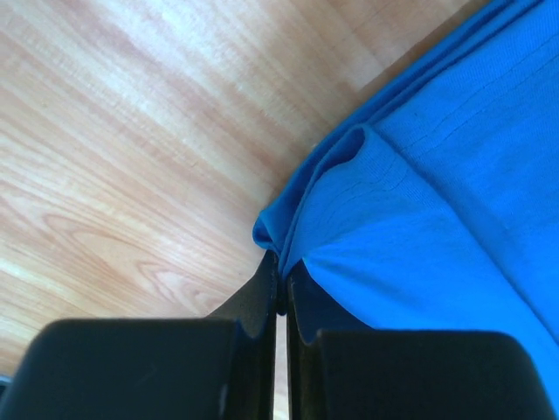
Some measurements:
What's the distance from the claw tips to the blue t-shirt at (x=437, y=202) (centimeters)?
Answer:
Roughly 6.6 cm.
